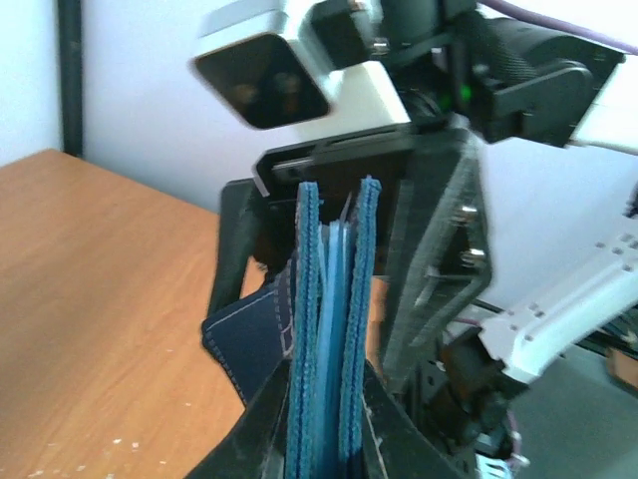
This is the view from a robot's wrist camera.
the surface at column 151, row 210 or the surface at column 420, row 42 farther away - the surface at column 151, row 210
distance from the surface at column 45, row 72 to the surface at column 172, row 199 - 29.9 cm
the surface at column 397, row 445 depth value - 5.7 cm
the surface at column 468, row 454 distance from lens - 48.5 cm
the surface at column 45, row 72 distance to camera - 66.8 cm
